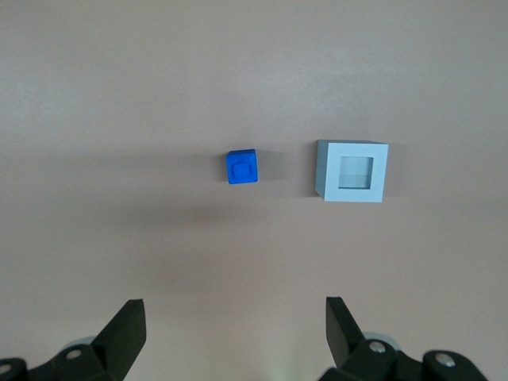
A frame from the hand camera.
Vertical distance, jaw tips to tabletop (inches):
15.7
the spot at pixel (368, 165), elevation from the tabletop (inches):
2.7
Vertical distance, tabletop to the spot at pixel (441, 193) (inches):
0.0
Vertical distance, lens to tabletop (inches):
21.2
